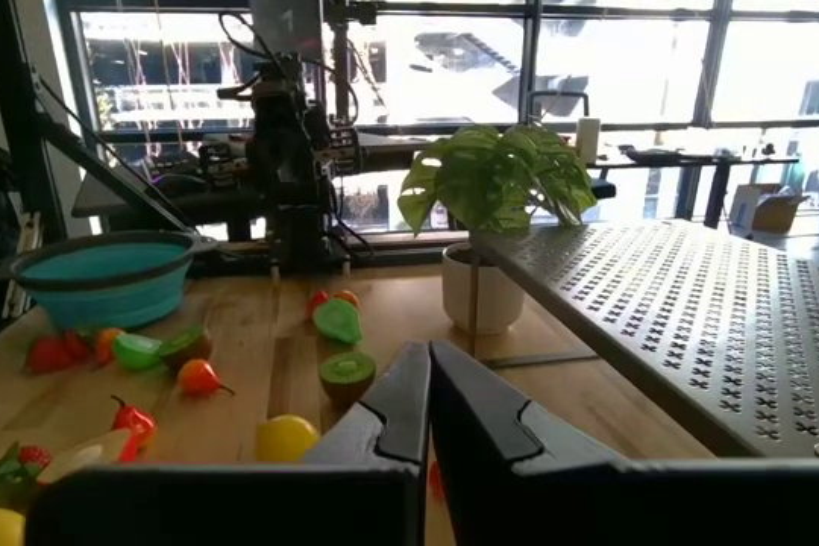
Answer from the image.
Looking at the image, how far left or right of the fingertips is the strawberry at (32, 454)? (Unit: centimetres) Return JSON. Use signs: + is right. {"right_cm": -25.1}
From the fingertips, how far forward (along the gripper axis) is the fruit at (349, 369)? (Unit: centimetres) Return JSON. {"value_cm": 26.8}
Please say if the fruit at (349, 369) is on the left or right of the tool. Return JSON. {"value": "left"}
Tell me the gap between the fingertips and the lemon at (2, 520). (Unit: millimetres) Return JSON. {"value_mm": 292}
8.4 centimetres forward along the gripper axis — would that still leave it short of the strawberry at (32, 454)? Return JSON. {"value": true}
